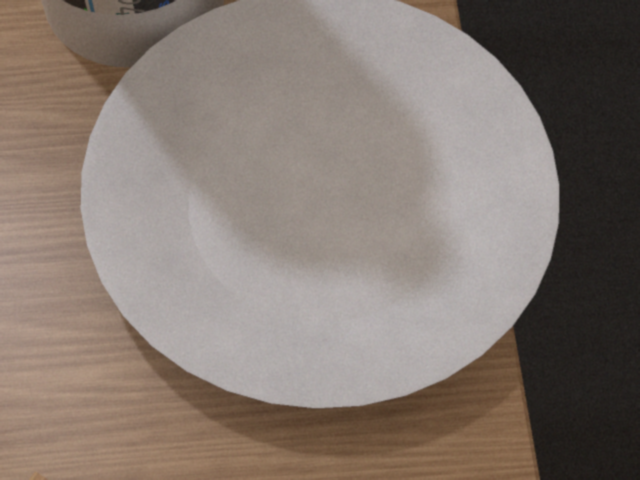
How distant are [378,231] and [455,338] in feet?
0.210

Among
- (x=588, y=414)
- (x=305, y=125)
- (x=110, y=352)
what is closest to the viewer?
(x=110, y=352)

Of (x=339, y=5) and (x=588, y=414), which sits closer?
(x=339, y=5)

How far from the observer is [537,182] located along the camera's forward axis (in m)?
0.495

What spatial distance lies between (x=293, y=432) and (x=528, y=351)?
95.8cm

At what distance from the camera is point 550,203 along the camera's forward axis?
488 mm

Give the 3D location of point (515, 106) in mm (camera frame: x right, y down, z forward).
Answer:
(87, -59, 511)

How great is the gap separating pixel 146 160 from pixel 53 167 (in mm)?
45

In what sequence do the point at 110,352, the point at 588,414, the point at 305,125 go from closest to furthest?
the point at 110,352, the point at 305,125, the point at 588,414

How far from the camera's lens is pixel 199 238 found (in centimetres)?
49.8

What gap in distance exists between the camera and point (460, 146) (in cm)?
51.7

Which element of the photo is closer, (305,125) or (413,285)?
(413,285)

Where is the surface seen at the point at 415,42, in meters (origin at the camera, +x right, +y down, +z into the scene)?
(0.044, -0.091, 0.530)

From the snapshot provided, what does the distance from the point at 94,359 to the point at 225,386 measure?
64mm

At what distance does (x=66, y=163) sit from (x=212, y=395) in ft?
0.424

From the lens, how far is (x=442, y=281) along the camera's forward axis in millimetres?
489

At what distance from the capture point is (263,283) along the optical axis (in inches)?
19.27

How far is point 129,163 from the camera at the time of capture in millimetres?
500

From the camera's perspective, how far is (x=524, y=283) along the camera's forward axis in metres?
0.472

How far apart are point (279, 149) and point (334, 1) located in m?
0.076

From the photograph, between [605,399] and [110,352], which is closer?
[110,352]

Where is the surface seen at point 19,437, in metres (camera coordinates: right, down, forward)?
(-0.120, 0.079, 0.461)

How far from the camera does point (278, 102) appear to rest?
1.740 feet
